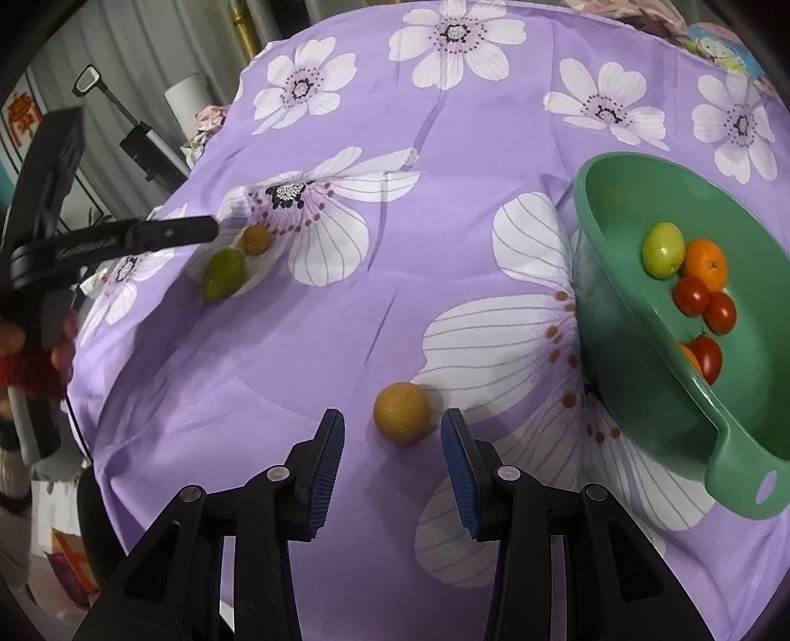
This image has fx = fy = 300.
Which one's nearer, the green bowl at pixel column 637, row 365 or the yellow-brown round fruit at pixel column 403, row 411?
Looks like the green bowl.
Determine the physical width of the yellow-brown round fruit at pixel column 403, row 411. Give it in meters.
roughly 0.027 meters
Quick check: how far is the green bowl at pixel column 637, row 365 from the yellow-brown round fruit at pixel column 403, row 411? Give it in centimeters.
Roughly 9.5 centimeters in a straight line.
